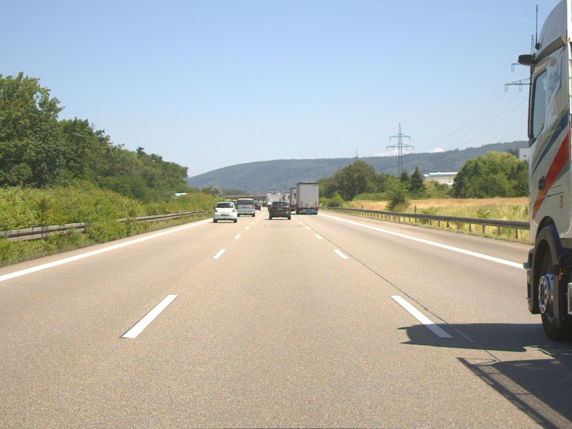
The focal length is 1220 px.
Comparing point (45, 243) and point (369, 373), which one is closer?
point (369, 373)

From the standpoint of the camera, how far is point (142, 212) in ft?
190

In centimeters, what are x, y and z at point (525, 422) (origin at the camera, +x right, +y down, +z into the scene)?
(167, 144, 854)

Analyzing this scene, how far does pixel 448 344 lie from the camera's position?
13.2 meters

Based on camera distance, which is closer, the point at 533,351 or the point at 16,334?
the point at 533,351

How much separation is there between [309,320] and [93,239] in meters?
24.9

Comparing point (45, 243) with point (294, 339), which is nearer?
point (294, 339)

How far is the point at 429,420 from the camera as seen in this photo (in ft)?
28.0

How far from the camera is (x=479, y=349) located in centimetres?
1268

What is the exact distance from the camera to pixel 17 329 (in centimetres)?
1447

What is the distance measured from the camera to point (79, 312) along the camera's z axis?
16.7 meters

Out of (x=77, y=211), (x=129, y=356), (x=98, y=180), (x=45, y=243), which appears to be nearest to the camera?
(x=129, y=356)

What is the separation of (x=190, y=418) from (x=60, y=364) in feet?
10.6

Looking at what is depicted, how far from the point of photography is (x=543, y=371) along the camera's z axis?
36.3ft

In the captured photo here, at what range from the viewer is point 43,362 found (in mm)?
11614

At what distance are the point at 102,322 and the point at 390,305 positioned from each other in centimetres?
460

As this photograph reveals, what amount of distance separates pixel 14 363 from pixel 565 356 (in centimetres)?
540

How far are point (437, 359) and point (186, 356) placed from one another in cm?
244

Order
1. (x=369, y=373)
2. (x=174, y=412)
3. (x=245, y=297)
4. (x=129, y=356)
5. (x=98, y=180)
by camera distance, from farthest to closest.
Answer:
1. (x=98, y=180)
2. (x=245, y=297)
3. (x=129, y=356)
4. (x=369, y=373)
5. (x=174, y=412)

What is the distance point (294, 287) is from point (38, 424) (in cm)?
1296

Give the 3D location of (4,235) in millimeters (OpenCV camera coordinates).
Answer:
(-6030, 444, 26192)

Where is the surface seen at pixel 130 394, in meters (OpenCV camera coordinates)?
(-1.22, 1.41, 9.64)

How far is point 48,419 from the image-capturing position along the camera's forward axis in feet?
28.1
